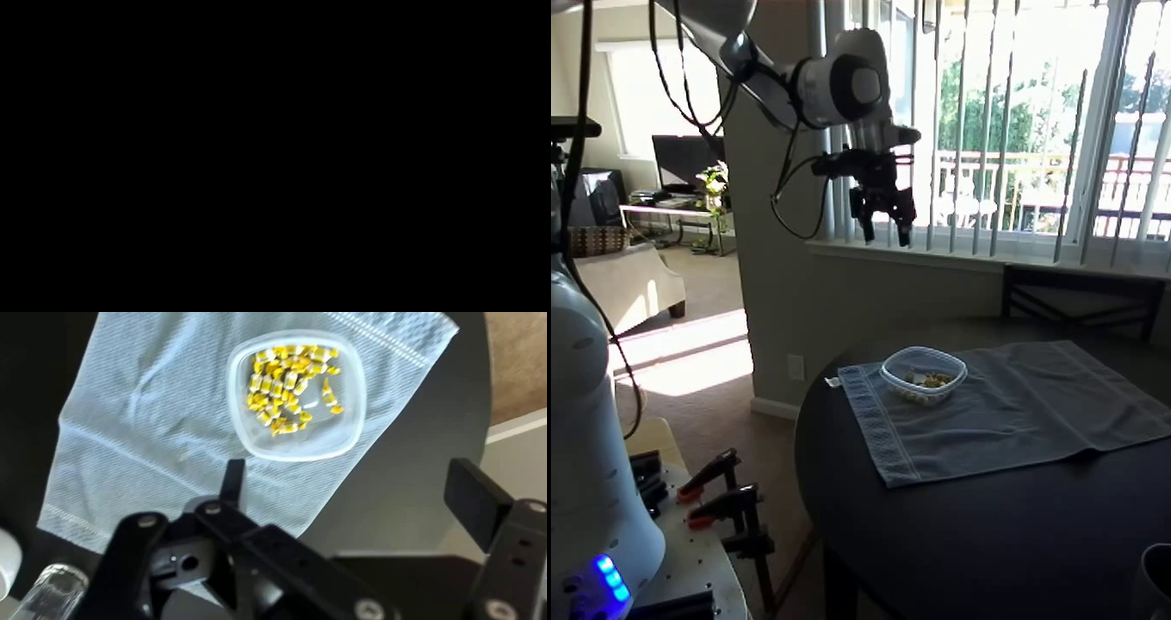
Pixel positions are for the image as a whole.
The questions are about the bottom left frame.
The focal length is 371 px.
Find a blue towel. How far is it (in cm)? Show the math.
Location: (181, 388)
Opposite edges: (64, 404), (405, 404)
Apparent size = 405 − 64 = 341 px
Actual size ≈ 50.1 cm
Distance = focal length × actual size ÷ apparent size = 371 × 50.1 ÷ 341 = 54.5 cm
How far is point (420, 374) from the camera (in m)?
0.495
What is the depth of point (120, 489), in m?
0.629
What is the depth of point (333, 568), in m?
0.083
